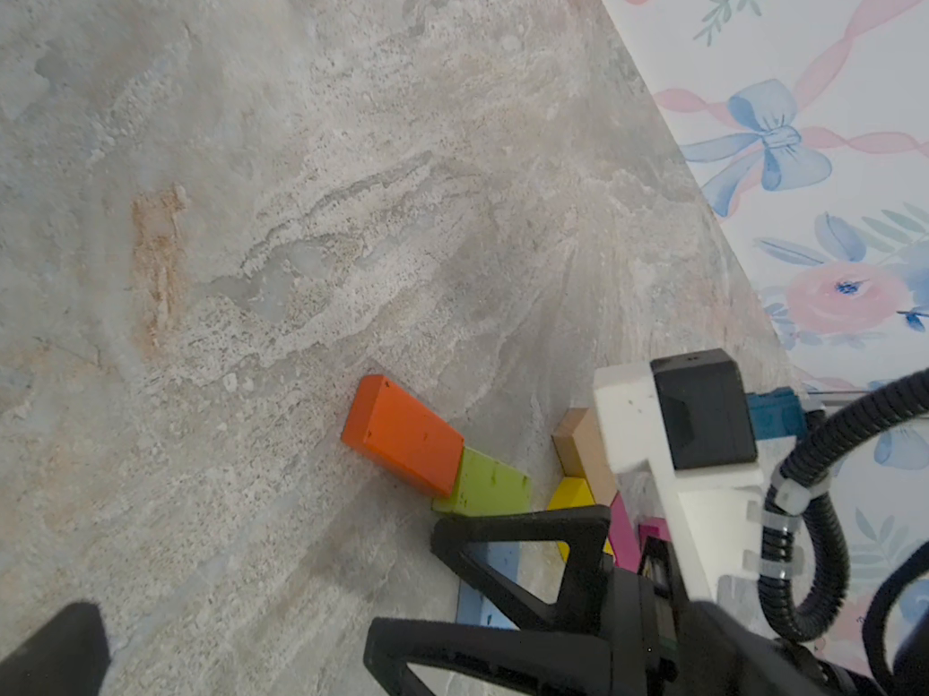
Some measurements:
Tell me the width of the orange block at column 398, row 433 in the real world. (in inches) Just the number. Answer: 1.2
The lime-green block at column 493, row 488 or the orange block at column 398, row 433: which one is nearer the camera? Answer: orange block
